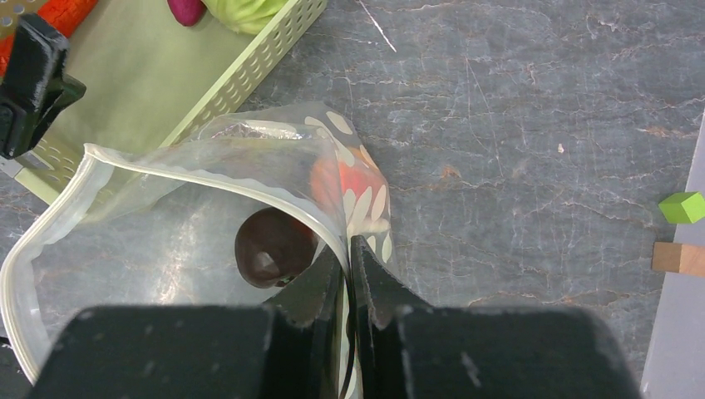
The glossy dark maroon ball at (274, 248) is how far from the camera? Looks like 26.6 centimetres.
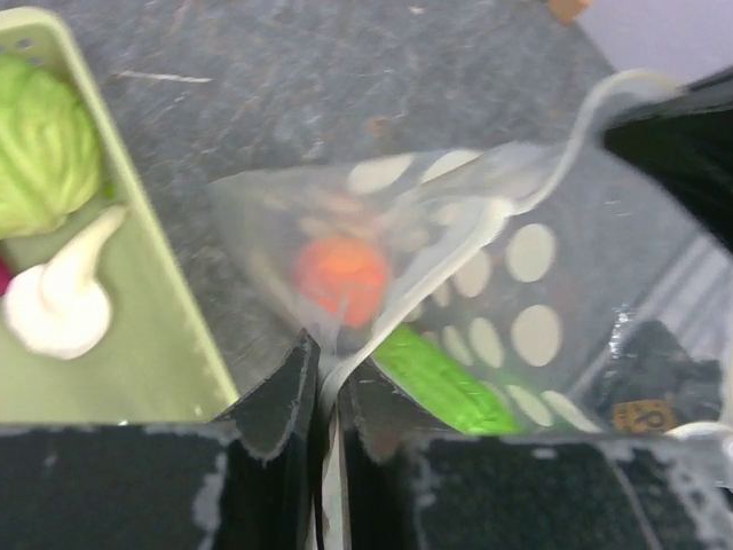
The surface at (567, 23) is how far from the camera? Looks like 50.1 centimetres.
